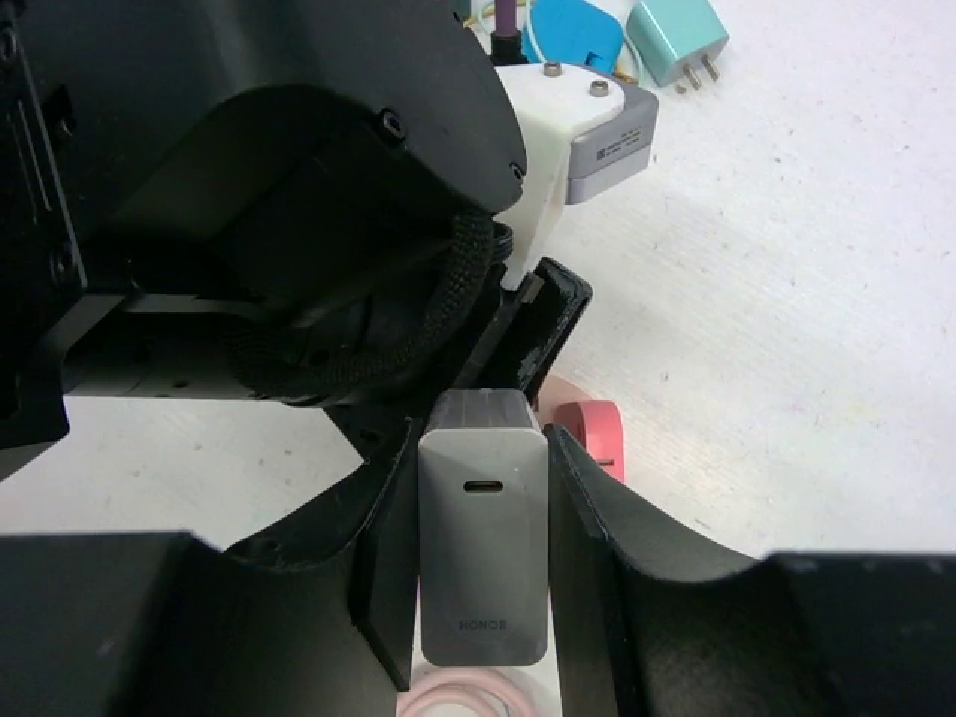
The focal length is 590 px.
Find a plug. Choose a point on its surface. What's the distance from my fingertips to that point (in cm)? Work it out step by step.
Where the fingertips would meet: pixel (484, 438), depth ≈ 14.9 cm
Plug: pixel (678, 36), depth ≈ 32.6 cm
Forward = object depth - fingertip depth = 32.6 - 14.9 = 17.7 cm
Right of the fingertips ≈ 10.7 cm
Down from the fingertips ≈ -20.4 cm
Straight-line distance = √(forward² + right² + down²) = √(17.7² + 10.7² + (-20.4)²) = 29.1 cm
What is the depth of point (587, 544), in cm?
8.3
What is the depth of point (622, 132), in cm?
17.6
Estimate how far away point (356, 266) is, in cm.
11.5
